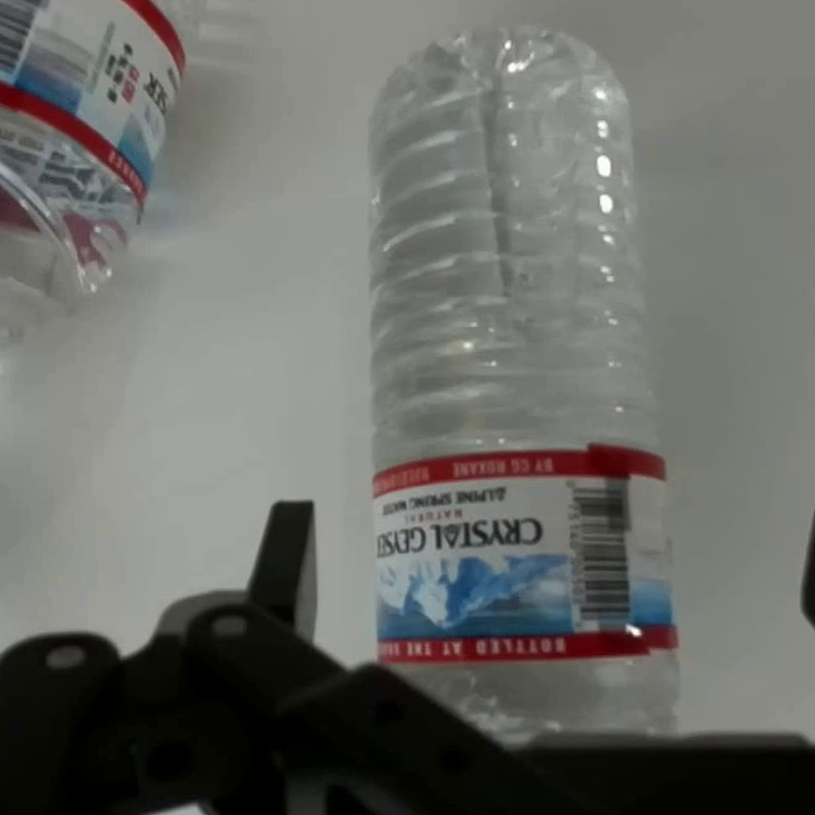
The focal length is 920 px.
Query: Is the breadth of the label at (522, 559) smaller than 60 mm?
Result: Yep
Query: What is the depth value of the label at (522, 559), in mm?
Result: 178
